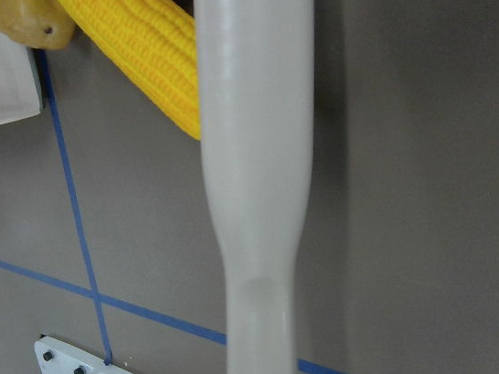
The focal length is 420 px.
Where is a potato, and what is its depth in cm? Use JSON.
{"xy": [26, 14], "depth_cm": 27.9}
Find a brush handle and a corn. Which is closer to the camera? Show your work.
Brush handle: pixel (254, 30), depth ~ 11.2 cm
Corn: pixel (136, 26), depth ~ 22.6 cm
Depths: 11.2 < 22.6
Closer to the camera: brush handle
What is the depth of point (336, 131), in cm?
22.4
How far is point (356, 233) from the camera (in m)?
0.23
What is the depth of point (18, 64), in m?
0.36
